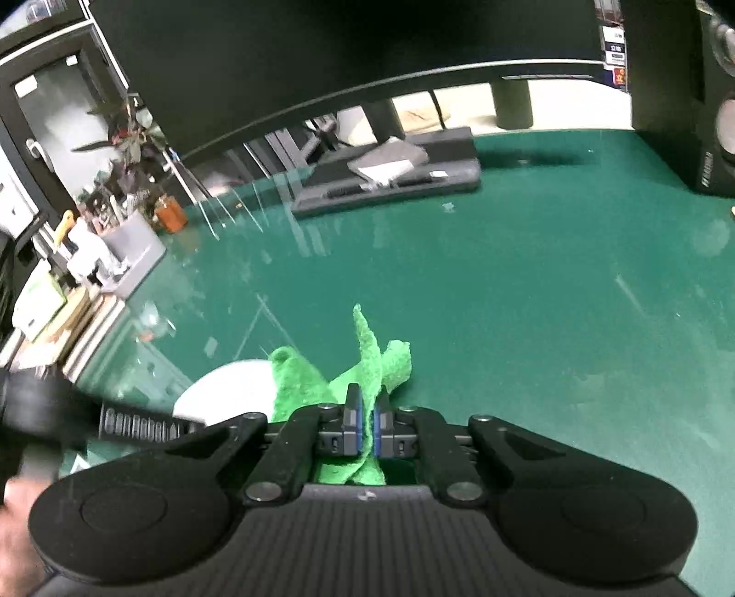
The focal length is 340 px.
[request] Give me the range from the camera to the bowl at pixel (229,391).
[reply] 0.188 m.
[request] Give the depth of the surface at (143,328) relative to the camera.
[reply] 0.387 m.
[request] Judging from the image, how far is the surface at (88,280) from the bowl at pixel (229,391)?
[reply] 0.519 m.
